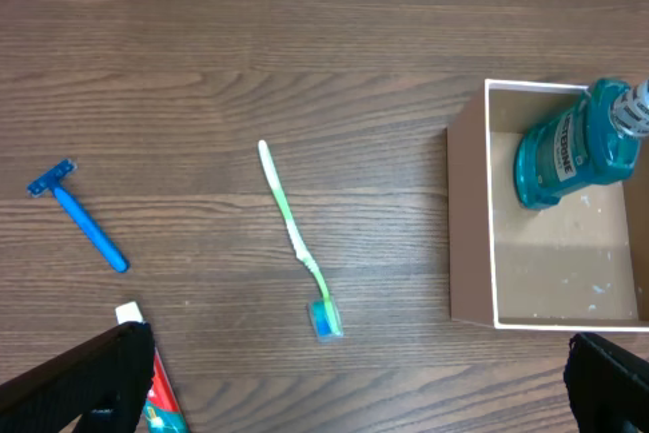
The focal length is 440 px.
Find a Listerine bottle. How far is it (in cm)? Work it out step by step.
Pixel: (577, 151)
Opposite edges: (574, 105), (627, 178)
Span in pixels = √((627 − 574)² + (178 − 105)²) = 90 px
True span ≈ 6.4 cm
Depth = focal length × true span ÷ span in pixels = 440 × 6.4 ÷ 90 = 31.3 cm
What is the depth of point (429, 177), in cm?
41.9
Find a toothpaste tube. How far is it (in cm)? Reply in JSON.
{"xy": [159, 401], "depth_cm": 33.9}
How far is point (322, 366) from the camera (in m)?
0.371
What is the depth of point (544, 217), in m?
0.419
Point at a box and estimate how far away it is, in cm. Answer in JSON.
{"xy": [604, 263], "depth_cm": 41.5}
